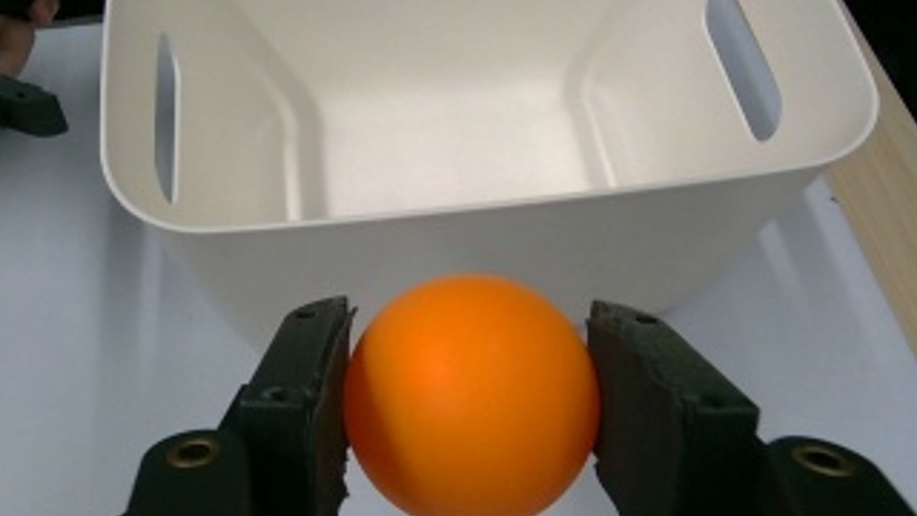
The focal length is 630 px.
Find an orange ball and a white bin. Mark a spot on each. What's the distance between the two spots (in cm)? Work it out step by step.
Orange ball: at (471, 402), depth: about 8.3 cm
White bin: at (396, 121), depth: about 38.5 cm
Offset in the image plane: about 12.5 cm
Depth offset = 38.5 - 8.3 = 30.2 cm
Straight-line distance = sqrt(offset in the image plane^2 + depth offset^2) = sqrt(12.5^2 + 30.2^2) = 32.7 cm
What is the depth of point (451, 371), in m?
0.09
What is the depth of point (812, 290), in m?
0.34
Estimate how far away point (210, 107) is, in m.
0.31
